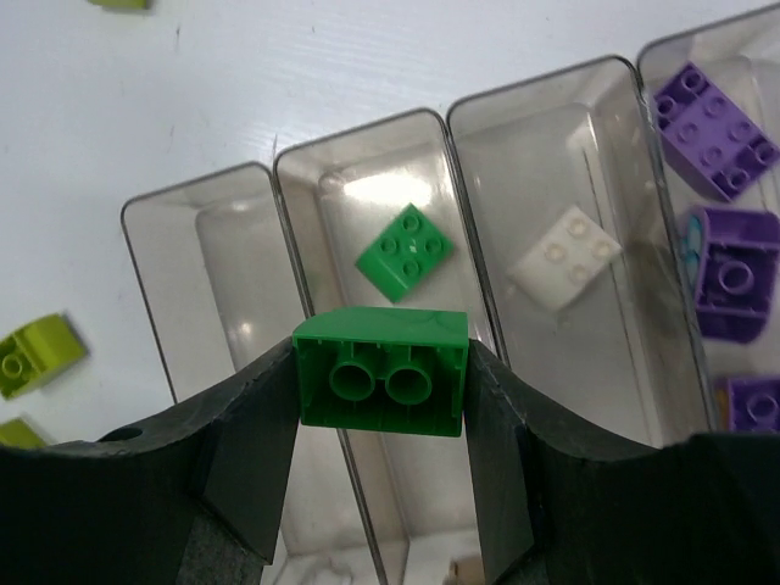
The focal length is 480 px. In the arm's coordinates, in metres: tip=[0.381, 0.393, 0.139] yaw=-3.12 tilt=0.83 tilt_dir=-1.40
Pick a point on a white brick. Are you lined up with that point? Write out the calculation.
White brick: pixel (562, 256)
Going straight down, the gripper lands at: (382, 349)
Gap right in the image ≈ 0.070 m
Gap up in the image ≈ 0.029 m
Image right, in the arm's axes = (cos(yaw), sin(yaw)) = (cos(-3.12), sin(-3.12)) = (-1.000, -0.022)
Image up, in the arm's axes = (-sin(yaw), cos(yaw)) = (0.022, -1.000)
Move = gap right × image right + gap up × image up = 0.070 × (-1.000, -0.022) + 0.029 × (0.022, -1.000) = (-0.069, -0.031) m
Goal = tip + move = (0.381, 0.393) + (-0.069, -0.031) = (0.312, 0.362) m
Distance to move = √((-0.069)² + (-0.031)²) = 0.076 m
Lined up (within 0.02 m)? 0.076 ≥ 0.02, so no
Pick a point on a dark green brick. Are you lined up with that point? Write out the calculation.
Dark green brick: pixel (382, 372)
Going straight down, the gripper lands at: (382, 349)
Gap right in the image ≈ 0.004 m
Gap up in the image ≈ -0.004 m
Image right, in the arm's axes = (cos(yaw), sin(yaw)) = (cos(-3.12), sin(-3.12)) = (-1.000, -0.022)
Image up, in the arm's axes = (-sin(yaw), cos(yaw)) = (0.022, -1.000)
Move = gap right × image right + gap up × image up = 0.004 × (-1.000, -0.022) + (-0.004) × (0.022, -1.000) = (-0.004, 0.004) m
Goal = tip + move = (0.381, 0.393) + (-0.004, 0.004) = (0.377, 0.397) m
Distance to move = √((-0.004)² + 0.004²) = 0.006 m
Lined up (within 0.02 m)? 0.006 < 0.02, so yes
